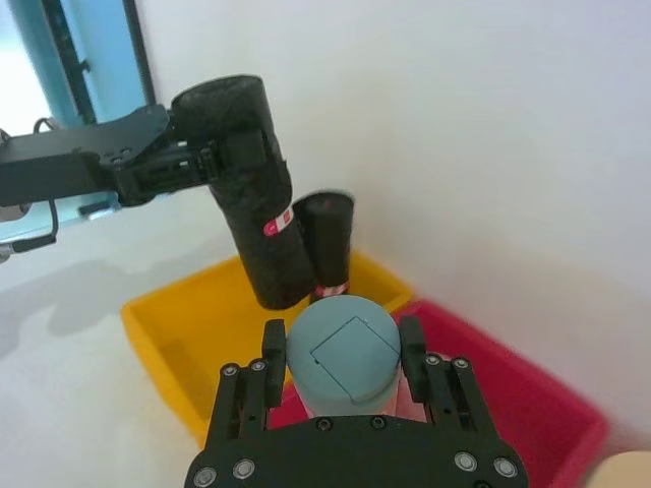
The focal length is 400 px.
1. Quick one: depth of the spot at pixel (x=222, y=356) in cm?
41.9 cm
2. Work out how far the spot at pixel (x=336, y=61) is from the camera's viewpoint. Use cm.
38.1 cm
3. Quick one: depth of the spot at pixel (x=514, y=352) in cm?
33.9 cm
4. Depth reading at the spot at pixel (x=368, y=268) in cm?
43.7 cm
5. Which of the spot at pixel (x=414, y=49) or the spot at pixel (x=73, y=421) is the shorter distance from the camera?
the spot at pixel (x=414, y=49)
6. Estimate depth: the spot at pixel (x=429, y=276). Use cm.
38.9 cm
7. how far apart the spot at pixel (x=429, y=276) and the spot at pixel (x=222, y=356)
Use cm.
22.9 cm
